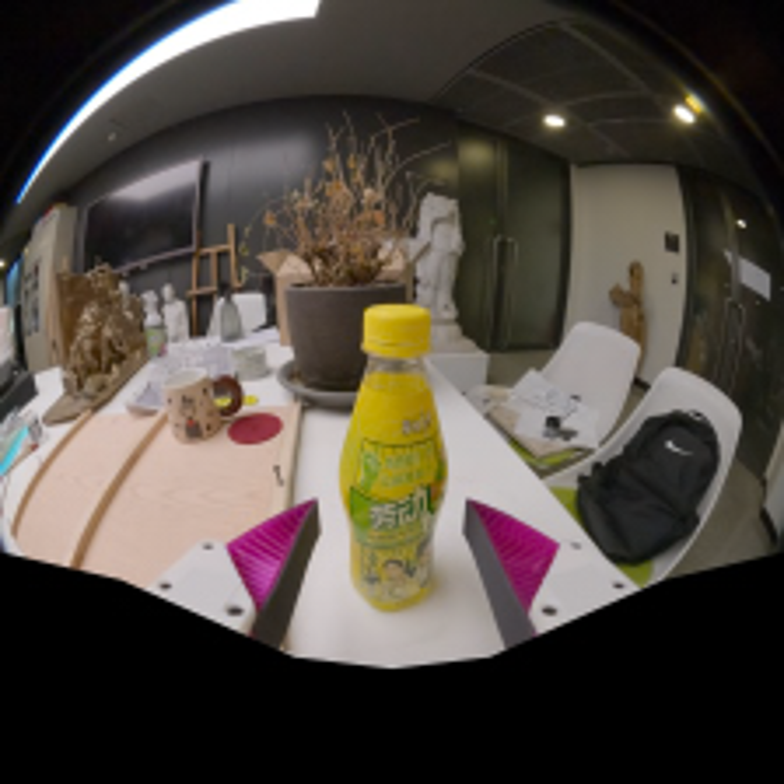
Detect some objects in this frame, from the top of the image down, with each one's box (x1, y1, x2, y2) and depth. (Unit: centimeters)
white statue: [406, 192, 476, 354]; 207.9 cm
wooden easel: [186, 224, 242, 336]; 203.1 cm
brown figurine sculpture: [609, 262, 648, 368]; 229.4 cm
white statue: [161, 284, 189, 343]; 193.1 cm
white chair: [206, 290, 266, 336]; 171.6 cm
yellow plastic bottle: [340, 304, 448, 609]; 14.5 cm
white chair: [539, 322, 640, 441]; 103.1 cm
patterned mug: [161, 368, 245, 444]; 37.8 cm
red round coaster: [228, 413, 284, 444]; 44.8 cm

